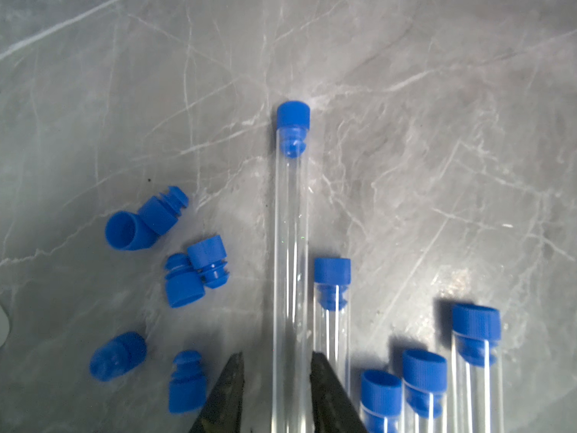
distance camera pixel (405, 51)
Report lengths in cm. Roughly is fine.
13 cm

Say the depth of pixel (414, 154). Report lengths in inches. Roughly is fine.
5 in

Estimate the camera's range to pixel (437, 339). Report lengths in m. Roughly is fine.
0.11 m

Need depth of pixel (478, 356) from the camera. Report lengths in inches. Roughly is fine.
4 in

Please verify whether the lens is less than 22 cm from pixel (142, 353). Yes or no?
yes

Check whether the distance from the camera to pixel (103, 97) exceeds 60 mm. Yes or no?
yes

